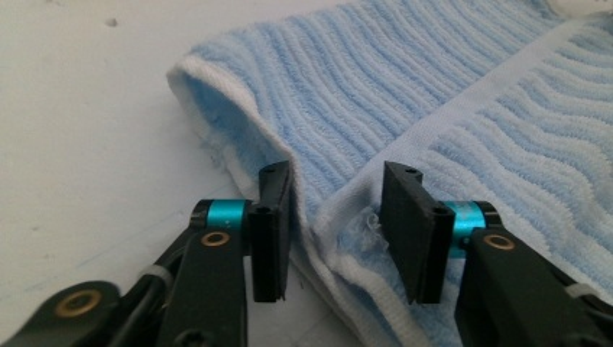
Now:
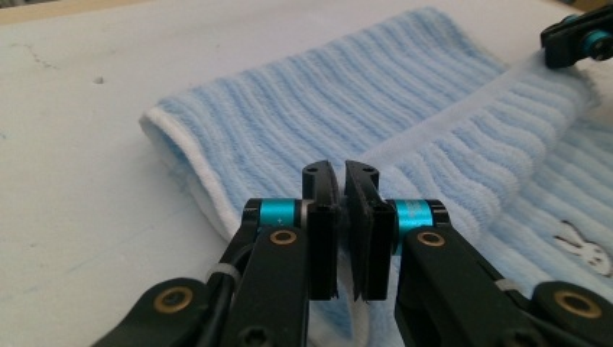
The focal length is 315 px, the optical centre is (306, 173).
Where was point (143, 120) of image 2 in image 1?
[173, 73]
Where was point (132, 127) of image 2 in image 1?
[154, 83]
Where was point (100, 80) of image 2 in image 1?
[113, 21]
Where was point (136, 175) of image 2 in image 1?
[160, 144]
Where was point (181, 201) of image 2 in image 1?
[216, 180]
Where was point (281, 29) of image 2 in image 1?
out of view
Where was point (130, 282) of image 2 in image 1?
hidden
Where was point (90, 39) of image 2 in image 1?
out of view
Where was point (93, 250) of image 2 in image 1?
[109, 239]
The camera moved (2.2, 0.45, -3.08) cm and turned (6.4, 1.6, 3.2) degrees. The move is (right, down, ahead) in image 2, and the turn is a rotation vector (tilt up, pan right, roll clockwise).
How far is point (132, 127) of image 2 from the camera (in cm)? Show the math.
Match in image 1: (154, 83)
Lens distortion: small
Without the rotation = (154, 83) rotated by (-6.4, -1.6, -3.2) degrees = (143, 128)
Parallax in x = 143 - 132 = 11 px
Pixels from centre = 143 - 306 = -163 px
Depth = (focal length * move right - pixels from centre * move ahead) / parallax = (315 * 2.2 - (-163) * (-3.08)) / 11 = (693 - 502.04) / 11 = 190.96 / 11 = 17.4 cm
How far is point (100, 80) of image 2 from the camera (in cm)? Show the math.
Match in image 1: (113, 21)
Lens distortion: small
Without the rotation = (113, 21) rotated by (-6.4, -1.6, -3.2) degrees = (103, 71)
Parallax in y = 71 - 80 = -9 px, too small to triangulate
Estimated depth: about 19.5 cm
